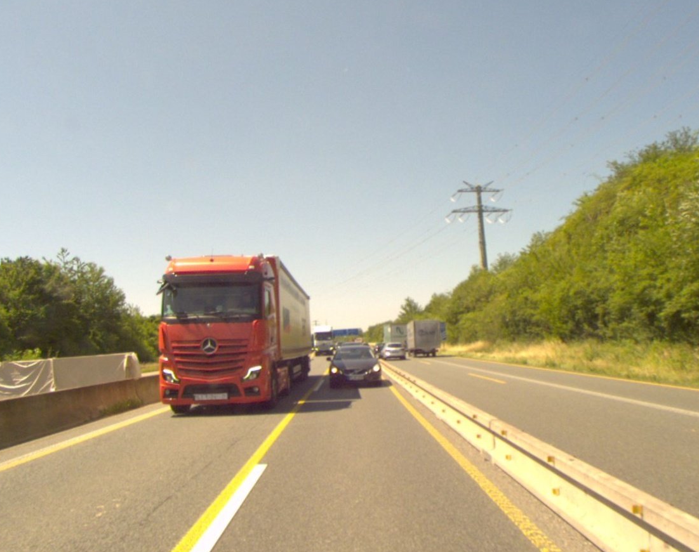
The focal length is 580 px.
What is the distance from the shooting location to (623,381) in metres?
19.3

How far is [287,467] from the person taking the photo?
7589mm

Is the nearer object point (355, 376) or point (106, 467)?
point (106, 467)

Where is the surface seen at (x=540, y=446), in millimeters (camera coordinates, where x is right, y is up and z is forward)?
(2884, -2583, 8488)

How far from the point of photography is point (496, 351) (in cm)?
4599

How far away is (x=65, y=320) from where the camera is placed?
5954 centimetres

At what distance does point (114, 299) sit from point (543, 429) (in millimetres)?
71110

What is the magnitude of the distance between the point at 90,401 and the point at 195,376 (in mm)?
2708

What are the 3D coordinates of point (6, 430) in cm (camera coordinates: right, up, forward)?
(-603, -273, 988)

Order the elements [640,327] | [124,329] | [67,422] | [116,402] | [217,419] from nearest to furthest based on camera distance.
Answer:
[67,422] < [217,419] < [116,402] < [640,327] < [124,329]

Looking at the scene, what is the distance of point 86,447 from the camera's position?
9.71 meters

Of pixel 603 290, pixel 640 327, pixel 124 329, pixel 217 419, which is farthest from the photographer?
pixel 124 329

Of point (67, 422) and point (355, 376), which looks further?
point (355, 376)

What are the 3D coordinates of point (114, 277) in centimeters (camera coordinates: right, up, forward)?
(-3094, -45, 7641)

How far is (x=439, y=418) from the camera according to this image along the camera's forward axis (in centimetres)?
1101

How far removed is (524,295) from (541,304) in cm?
389

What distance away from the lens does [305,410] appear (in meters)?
14.2

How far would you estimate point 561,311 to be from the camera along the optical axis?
3435 cm

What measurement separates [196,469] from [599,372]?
18.9 meters

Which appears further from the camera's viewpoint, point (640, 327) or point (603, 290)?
point (603, 290)

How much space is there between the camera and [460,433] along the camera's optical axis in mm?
9024

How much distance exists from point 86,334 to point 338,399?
60052mm

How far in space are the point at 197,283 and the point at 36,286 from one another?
5307cm
